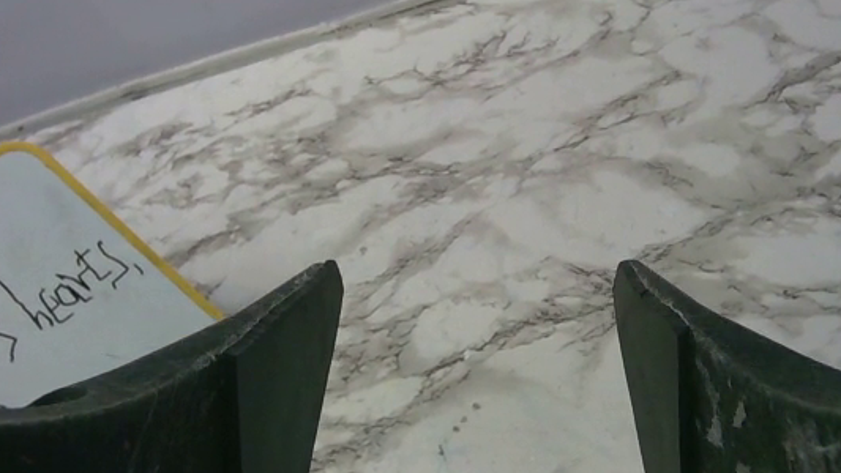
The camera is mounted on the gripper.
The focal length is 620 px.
In this image, is the whiteboard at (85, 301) less than 0.2 m from the tips of the fingers?
Answer: no
